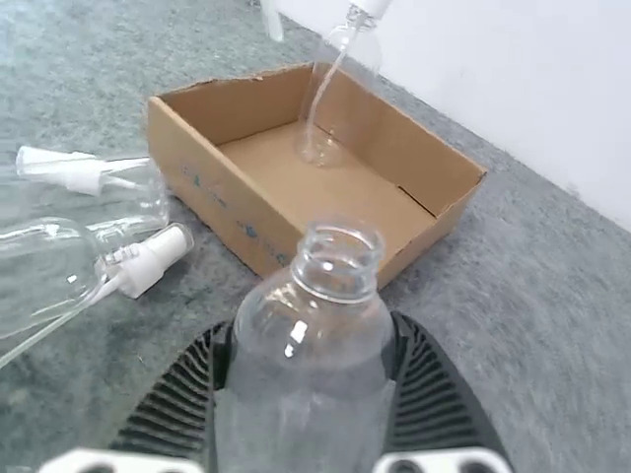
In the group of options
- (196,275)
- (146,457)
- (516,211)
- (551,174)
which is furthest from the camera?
(551,174)

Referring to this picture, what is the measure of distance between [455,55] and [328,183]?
0.765 feet

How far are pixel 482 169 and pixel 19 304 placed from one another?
0.934ft

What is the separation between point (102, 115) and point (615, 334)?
1.364ft

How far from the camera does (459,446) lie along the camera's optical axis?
0.08 metres

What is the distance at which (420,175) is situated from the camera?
0.34 m

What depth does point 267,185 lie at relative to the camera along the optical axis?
32.2cm

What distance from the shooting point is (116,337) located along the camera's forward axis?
0.21 m

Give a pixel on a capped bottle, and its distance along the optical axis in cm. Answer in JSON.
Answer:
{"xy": [335, 80], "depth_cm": 31.3}

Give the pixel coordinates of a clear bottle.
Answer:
(49, 260)

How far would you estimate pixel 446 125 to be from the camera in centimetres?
48.5

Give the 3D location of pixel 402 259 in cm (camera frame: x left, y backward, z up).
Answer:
(-4.7, -26.5, -1.3)

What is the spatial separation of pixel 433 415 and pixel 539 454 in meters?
0.20

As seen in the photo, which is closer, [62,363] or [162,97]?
[62,363]

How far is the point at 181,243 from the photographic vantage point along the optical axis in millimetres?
248

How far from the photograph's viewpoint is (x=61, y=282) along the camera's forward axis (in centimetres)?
22.3

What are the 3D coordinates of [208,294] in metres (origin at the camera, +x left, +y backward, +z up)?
(0.064, -0.246, -0.031)

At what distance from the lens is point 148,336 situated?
0.720 ft

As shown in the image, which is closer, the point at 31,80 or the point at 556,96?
the point at 31,80
